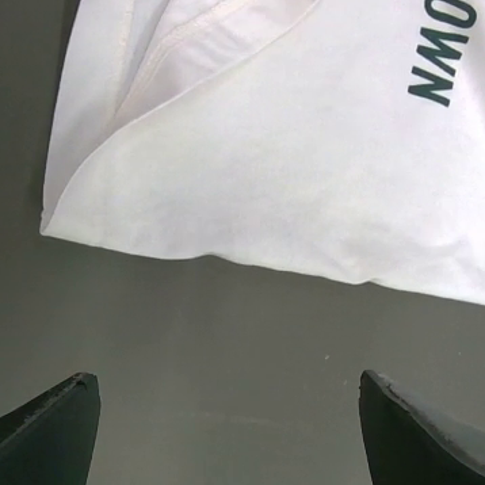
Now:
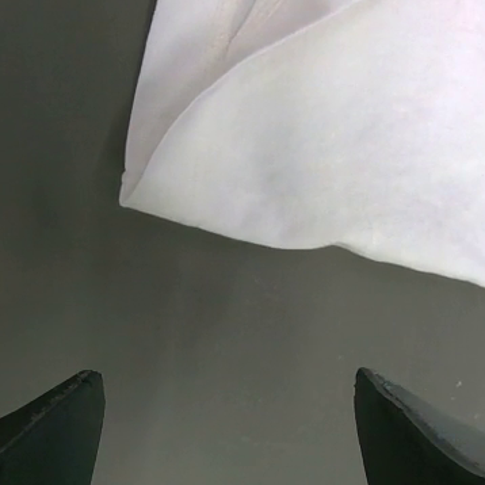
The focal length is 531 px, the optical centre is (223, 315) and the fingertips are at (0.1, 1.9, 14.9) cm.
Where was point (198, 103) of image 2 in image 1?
[94, 156]
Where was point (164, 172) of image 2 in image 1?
[72, 208]
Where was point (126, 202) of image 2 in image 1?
[45, 232]
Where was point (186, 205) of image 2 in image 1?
[91, 231]
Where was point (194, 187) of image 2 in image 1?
[96, 218]
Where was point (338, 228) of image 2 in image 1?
[209, 241]
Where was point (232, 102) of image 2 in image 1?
[120, 154]
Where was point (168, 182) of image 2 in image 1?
[76, 215]
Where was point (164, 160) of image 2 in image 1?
[71, 199]
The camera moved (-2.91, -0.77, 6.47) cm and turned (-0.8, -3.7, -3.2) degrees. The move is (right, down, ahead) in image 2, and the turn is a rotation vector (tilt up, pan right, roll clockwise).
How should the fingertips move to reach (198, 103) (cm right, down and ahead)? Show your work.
Same point in image 1: (94, 156)
Lens distortion: small
Corrected for the turn = (94, 156) rotated by (0.8, 3.7, 3.2) degrees = (138, 144)
Shift in x = 138 - 198 = -60 px
Pixels from centre = 138 - 223 = -85 px
Depth = (focal length * move right - pixels from centre * move ahead) / shift = (531 * (-2.91) - (-85) * 6.47) / (-60) = (-1545.21 - (-549.95)) / (-60) = -995.26 / (-60) = 16.6 cm
Right of the camera = (x - centre x) * depth / focal length = (198 - 223) * 16.6 / 531 = -0.8 cm
Down from the camera = (y - centre y) * depth / focal length = (103 - 315) * 16.6 / 531 = -6.6 cm
Offset = (right, down, depth) - fingertips = (-0.8, -6.6, 16.6) - (0.1, 1.9, 14.9) = (-0.9, -8.5, 1.7) cm
If I closed now, would that point be between the fingertips? no
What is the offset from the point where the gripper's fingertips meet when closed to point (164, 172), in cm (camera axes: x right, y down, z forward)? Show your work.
Same point in image 1: (72, 208)
Lens distortion: small
Corrected for the turn = (72, 208) rotated by (0.8, 3.7, 3.2) degrees = (114, 195)
Shift in x = 114 - 164 = -50 px
Pixels from centre = 114 - 223 = -109 px
Depth = (focal length * move right - pixels from centre * move ahead) / shift = (531 * (-2.91) - (-109) * 6.47) / (-50) = (-1545.21 - (-705.23)) / (-50) = -839.98 / (-50) = 16.8 cm
Right of the camera = (x - centre x) * depth / focal length = (164 - 223) * 16.8 / 531 = -1.9 cm
Down from the camera = (y - centre y) * depth / focal length = (172 - 315) * 16.8 / 531 = -4.5 cm
Offset = (right, down, depth) - fingertips = (-1.9, -4.5, 16.8) - (0.1, 1.9, 14.9) = (-2.0, -6.4, 1.9) cm
If I closed now, would that point be between the fingertips? no
